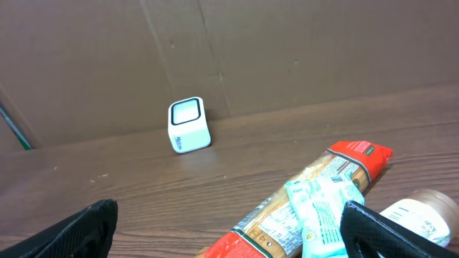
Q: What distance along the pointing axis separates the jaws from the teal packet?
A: 5.1 inches.
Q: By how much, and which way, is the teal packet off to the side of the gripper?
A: Right: 4.0 inches.
